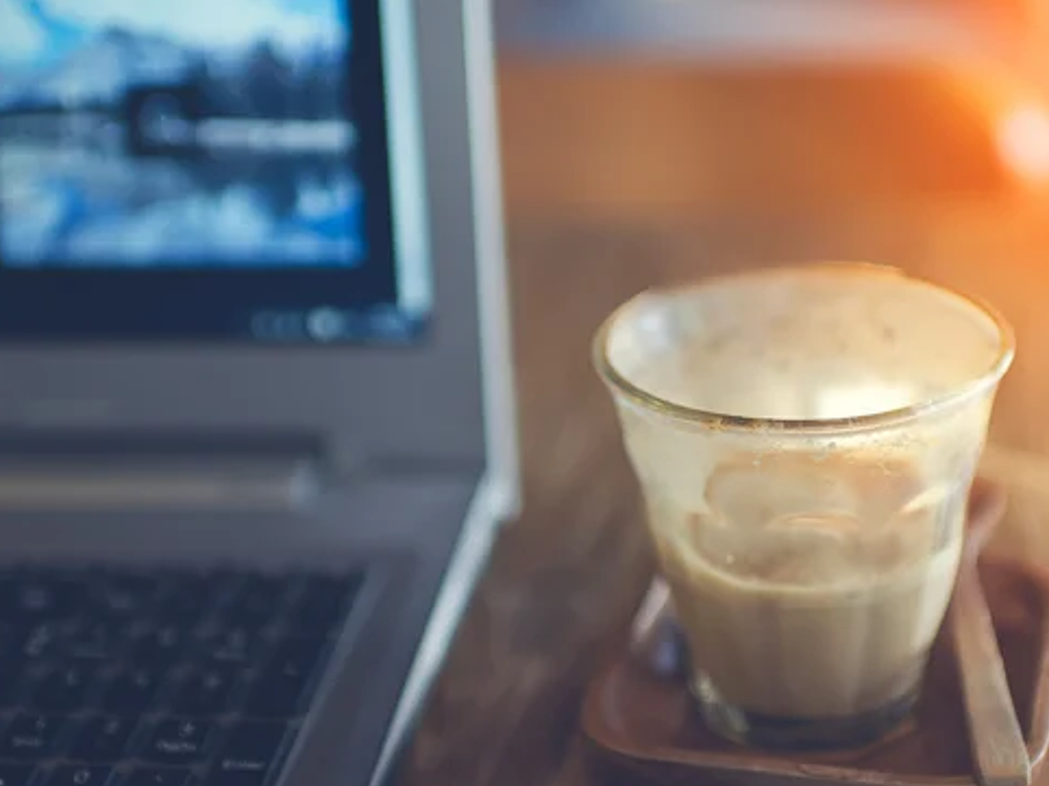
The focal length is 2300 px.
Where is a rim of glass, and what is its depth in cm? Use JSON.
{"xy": [806, 423], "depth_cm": 44.8}
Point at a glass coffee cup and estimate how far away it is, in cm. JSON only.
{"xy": [804, 484], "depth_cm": 46.2}
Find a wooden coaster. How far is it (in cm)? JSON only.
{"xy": [852, 778], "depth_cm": 46.4}
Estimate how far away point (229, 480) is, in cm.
59.4
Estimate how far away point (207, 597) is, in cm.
52.6
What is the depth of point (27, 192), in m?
0.581
